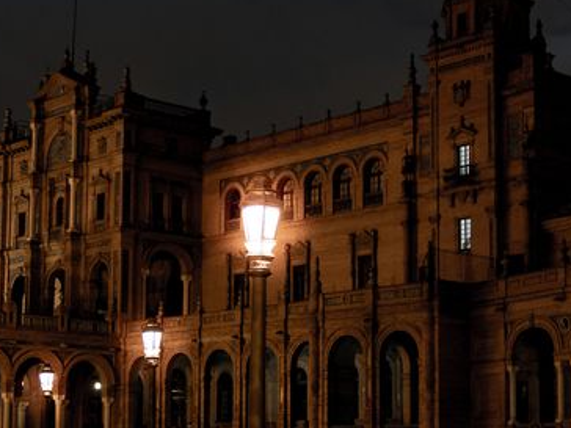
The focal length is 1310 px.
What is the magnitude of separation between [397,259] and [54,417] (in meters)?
20.2

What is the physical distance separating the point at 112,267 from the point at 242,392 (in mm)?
12759

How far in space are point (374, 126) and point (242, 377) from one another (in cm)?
1345

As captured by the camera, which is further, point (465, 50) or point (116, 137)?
point (116, 137)

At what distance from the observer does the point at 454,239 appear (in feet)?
183

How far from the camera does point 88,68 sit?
7165cm

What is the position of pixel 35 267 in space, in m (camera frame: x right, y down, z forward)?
(-13.56, 2.89, 70.91)

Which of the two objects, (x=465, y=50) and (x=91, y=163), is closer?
(x=465, y=50)

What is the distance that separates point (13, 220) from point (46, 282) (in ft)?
18.7

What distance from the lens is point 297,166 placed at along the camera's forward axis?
6533cm

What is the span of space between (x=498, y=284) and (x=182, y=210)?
23613 millimetres

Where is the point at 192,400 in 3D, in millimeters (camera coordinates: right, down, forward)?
(-4319, 8634, 60369)

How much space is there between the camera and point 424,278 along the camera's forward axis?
52390 mm

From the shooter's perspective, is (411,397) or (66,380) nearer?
(411,397)

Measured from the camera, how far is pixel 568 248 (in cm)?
5224

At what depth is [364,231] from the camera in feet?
199

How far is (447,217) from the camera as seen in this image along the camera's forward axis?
5622 centimetres

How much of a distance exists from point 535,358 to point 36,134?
33641 mm

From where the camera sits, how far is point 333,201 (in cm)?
6330

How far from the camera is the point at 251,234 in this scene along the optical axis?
42.5 feet

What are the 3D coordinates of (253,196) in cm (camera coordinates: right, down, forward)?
(-32, -17, 1303)
